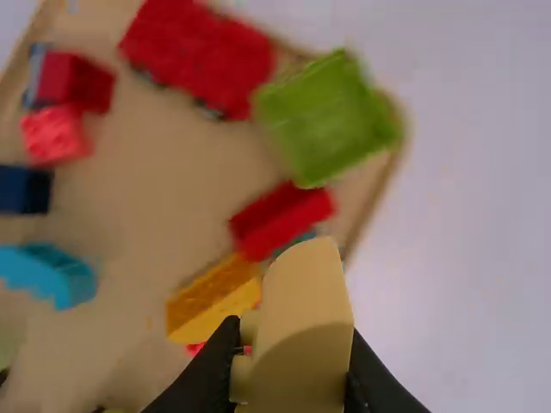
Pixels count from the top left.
The estimated depth of the yellow block at pixel (306, 336) from the camera is 62 millimetres.
The distance from the spot at (155, 283) to the red toy car at pixel (202, 56) is 152 millimetres.
Out of the red block at pixel (280, 219) and the spot at (120, 17), the one further from the camera is the spot at (120, 17).
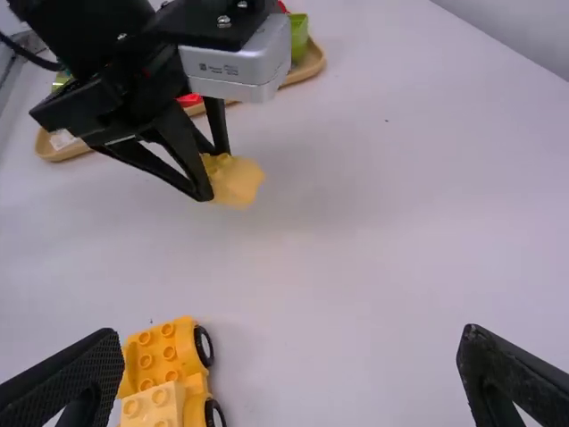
The estimated depth of the paler block at pixel (153, 407) from the camera is 186 millimetres.
The distance from the paler block at pixel (153, 407) to the spot at (172, 138) is 146 millimetres.
Out of the spot at (81, 210) and the spot at (172, 138), the one further from the camera is the spot at (81, 210).
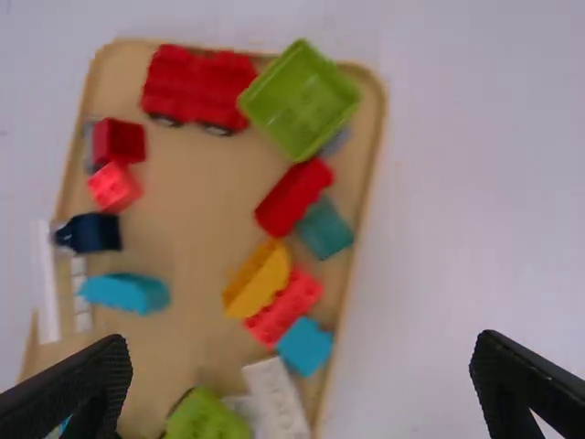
The estimated depth of the yellow curved block at pixel (258, 279) from the camera is 252 millimetres.
The distance from the yellow curved block at pixel (258, 279) to the wooden tray at pixel (201, 200) is 92 millimetres.
Out of the wooden tray at pixel (201, 200) and the green box-shaped block at pixel (302, 100), the one further from the camera is the wooden tray.
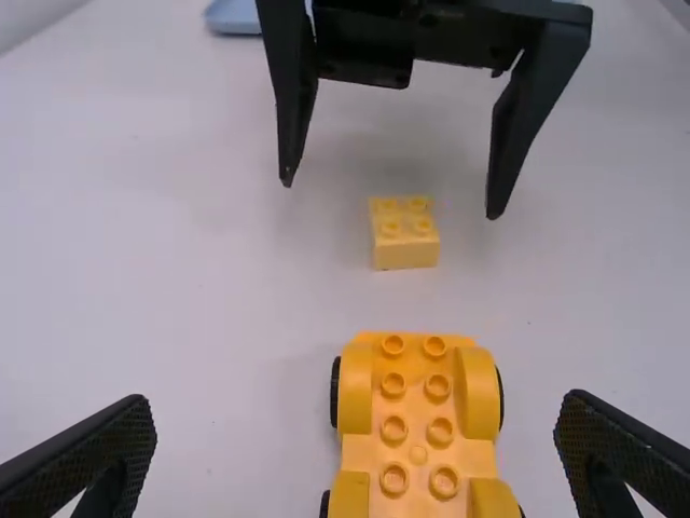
The estimated depth of the yellow block at pixel (405, 234) from the camera is 207 millimetres.
The distance from the spot at (248, 350) to the yellow block at pixel (405, 234) is 92 millimetres.
Out of the spot at (613, 241) and the spot at (182, 174), the one further from the camera is the spot at (182, 174).
